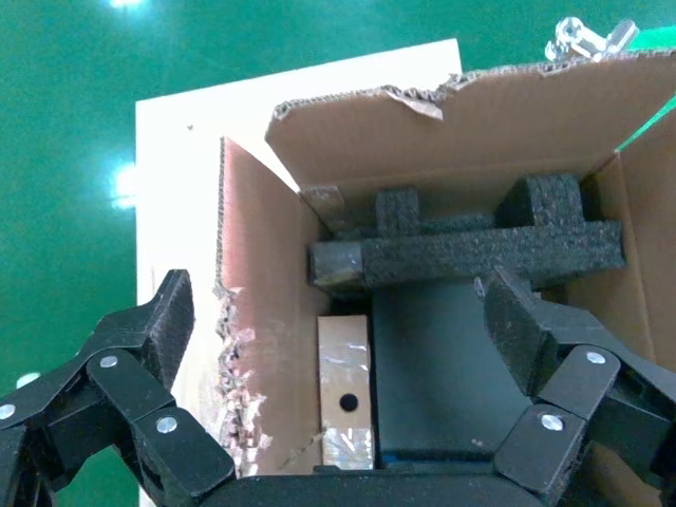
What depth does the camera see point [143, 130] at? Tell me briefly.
Looking through the camera, point [143, 130] is about 49.9 centimetres away.
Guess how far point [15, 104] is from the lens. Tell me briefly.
From the lens, point [15, 104] is about 53.1 centimetres away.
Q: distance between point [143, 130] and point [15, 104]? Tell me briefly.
The straight-line distance between point [143, 130] and point [15, 104] is 18.2 centimetres.
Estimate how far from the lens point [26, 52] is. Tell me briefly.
The depth of point [26, 52] is 53.3 centimetres.
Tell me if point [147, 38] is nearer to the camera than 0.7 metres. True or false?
True.
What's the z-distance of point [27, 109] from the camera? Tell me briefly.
The depth of point [27, 109] is 52.7 centimetres.
